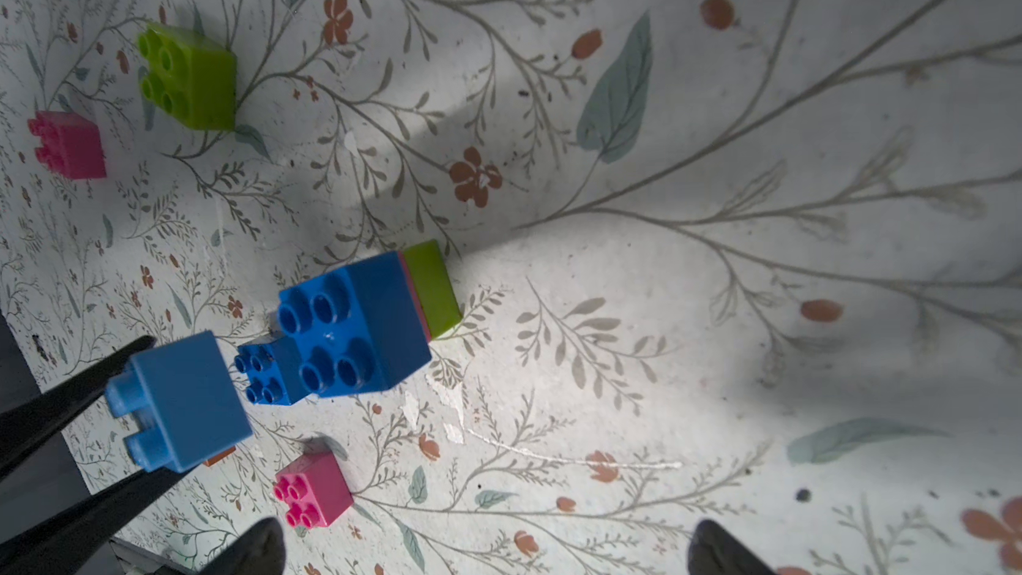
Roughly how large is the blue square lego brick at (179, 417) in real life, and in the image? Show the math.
Actual size ≈ 3.1 cm
Opposite edges: (152, 349), (198, 463)
Apparent size = √((198 - 152)² + (463 - 349)²) = 123 px
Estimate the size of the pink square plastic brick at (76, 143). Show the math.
Actual size ≈ 4.1 cm
Opposite edges: (36, 149), (100, 140)
Apparent size = √((100 - 36)² + (149 - 140)²) = 65 px
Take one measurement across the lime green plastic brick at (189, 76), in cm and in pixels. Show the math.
Actual size ≈ 3.7 cm
Opposite edges: (146, 75), (235, 78)
Apparent size = √((235 - 146)² + (78 - 75)²) = 89 px
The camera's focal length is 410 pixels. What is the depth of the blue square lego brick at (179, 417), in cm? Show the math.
Distance from the camera = focal length · actual size / apparent size = 410 · 3.1 / 123 = 10.3 cm
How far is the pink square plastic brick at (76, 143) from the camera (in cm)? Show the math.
Distance from the camera = focal length · actual size / apparent size = 410 · 4.1 / 65 = 25.9 cm
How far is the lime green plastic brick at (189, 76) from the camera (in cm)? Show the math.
Distance from the camera = focal length · actual size / apparent size = 410 · 3.7 / 89 = 17.0 cm
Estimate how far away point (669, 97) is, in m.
0.106
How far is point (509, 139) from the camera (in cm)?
13.0
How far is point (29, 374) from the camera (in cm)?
56.4
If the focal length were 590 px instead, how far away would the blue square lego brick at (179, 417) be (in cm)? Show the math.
Distance from the camera = focal length · actual size / apparent size = 590 · 3.1 / 123 = 14.9 cm
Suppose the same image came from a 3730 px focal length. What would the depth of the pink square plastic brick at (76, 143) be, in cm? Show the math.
Distance from the camera = focal length · actual size / apparent size = 3730 · 4.1 / 65 = 235.3 cm
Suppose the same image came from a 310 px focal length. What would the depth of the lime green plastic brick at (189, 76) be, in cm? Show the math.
Distance from the camera = focal length · actual size / apparent size = 310 · 3.7 / 89 = 12.9 cm
